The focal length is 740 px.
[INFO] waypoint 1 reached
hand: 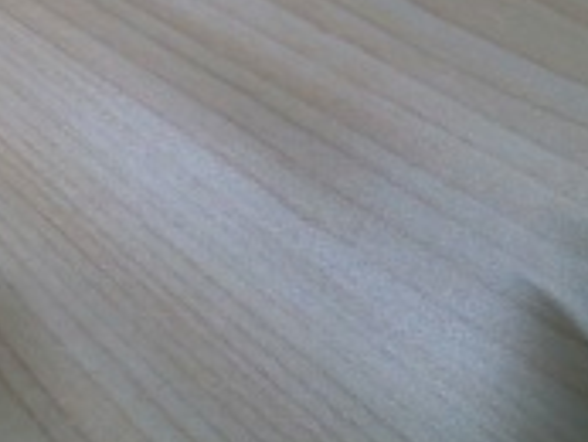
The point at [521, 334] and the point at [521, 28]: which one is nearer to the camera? The point at [521, 334].
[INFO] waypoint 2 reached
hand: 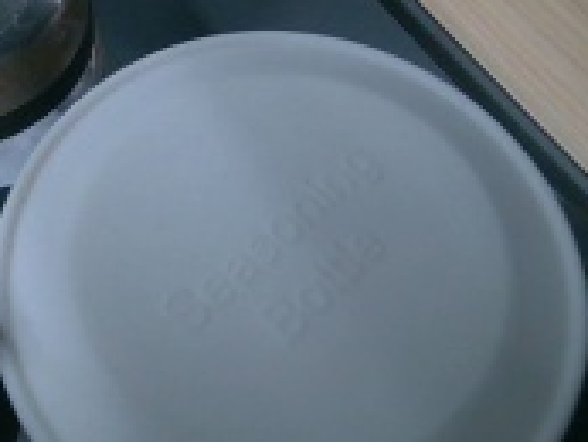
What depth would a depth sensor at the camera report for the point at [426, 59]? 0.267m.
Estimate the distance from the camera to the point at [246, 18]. 0.267m.
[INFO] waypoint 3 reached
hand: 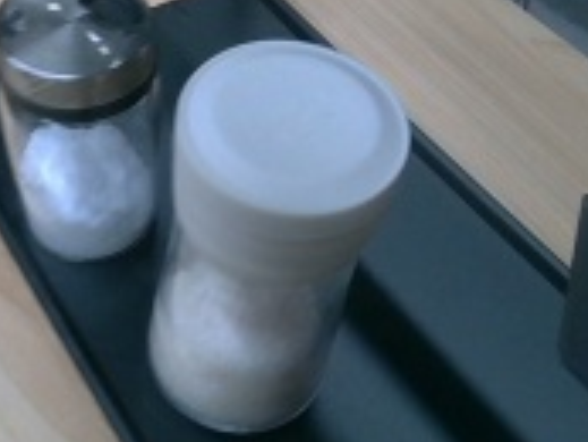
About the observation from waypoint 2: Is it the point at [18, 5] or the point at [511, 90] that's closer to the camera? The point at [18, 5].
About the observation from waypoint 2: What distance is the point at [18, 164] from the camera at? 0.134m.
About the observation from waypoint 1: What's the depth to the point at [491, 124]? 0.128m.
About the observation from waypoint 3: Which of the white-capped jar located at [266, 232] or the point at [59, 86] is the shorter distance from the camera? The white-capped jar located at [266, 232].
